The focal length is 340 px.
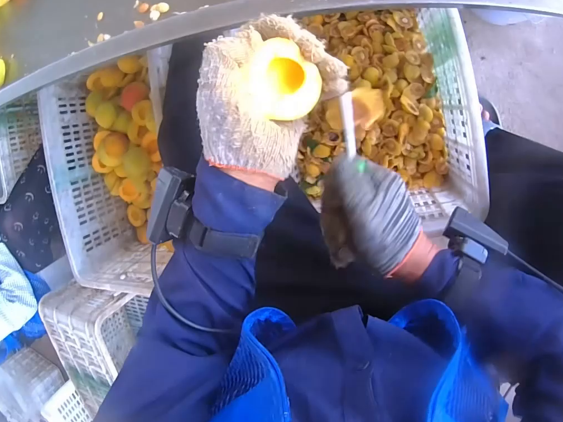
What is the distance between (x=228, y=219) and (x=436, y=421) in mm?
223

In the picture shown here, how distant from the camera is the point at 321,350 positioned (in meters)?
0.311

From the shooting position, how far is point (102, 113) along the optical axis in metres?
0.704

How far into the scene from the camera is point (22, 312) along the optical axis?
691 mm

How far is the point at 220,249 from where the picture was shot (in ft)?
0.980

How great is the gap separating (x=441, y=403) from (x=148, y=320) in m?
0.289

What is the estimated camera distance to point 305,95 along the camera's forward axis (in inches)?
10.54

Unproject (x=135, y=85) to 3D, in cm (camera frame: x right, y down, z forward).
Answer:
(-32.2, -27.8, 67.7)

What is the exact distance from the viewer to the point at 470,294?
0.282 meters

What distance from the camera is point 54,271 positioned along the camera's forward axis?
0.901 meters

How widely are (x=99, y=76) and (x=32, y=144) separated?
16.00 inches

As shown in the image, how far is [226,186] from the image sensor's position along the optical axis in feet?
0.880

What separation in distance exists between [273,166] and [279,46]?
0.097 metres

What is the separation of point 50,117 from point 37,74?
0.320m

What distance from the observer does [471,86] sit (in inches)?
16.11

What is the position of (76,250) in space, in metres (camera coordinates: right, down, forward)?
(-0.508, 0.103, 0.743)

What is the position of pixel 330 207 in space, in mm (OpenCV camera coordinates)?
(46, -3, 320)

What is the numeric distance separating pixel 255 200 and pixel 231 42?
0.127m
